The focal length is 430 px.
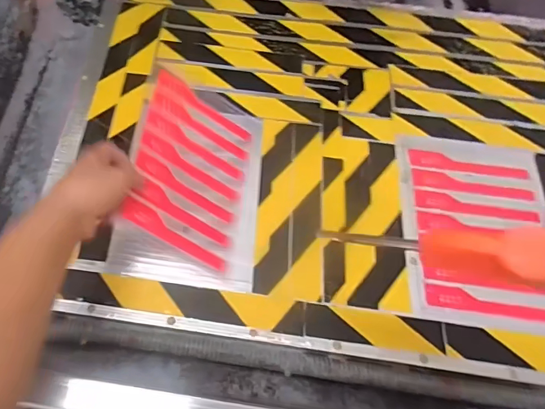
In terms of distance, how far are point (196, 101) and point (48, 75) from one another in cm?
48.7

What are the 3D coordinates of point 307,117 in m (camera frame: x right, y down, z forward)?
(0.049, -0.135, 0.674)

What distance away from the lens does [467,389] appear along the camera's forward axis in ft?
1.894

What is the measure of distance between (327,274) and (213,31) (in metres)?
0.439

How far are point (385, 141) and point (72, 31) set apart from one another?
0.717 m

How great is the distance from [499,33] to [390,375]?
602mm

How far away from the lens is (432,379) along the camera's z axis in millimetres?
562

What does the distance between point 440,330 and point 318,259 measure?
159 millimetres

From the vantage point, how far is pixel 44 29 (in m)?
0.870

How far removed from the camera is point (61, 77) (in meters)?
0.865

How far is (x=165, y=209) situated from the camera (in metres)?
0.493

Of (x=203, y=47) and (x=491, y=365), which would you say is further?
(x=203, y=47)

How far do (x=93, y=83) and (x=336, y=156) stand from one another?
38.8 cm

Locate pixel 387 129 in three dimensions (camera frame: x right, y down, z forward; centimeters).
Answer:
(16.5, -11.4, 68.4)

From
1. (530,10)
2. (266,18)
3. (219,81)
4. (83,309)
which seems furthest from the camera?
(530,10)

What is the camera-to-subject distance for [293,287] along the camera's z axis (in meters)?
0.559

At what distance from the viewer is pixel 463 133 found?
710 mm

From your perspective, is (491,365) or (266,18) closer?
(491,365)

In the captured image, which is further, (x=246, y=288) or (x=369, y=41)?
(x=369, y=41)

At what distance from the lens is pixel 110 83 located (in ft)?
2.078

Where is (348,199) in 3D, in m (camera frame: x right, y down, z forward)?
(0.099, -0.009, 0.625)

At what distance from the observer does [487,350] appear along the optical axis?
0.577 m

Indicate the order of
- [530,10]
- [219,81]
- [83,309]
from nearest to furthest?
[83,309], [219,81], [530,10]
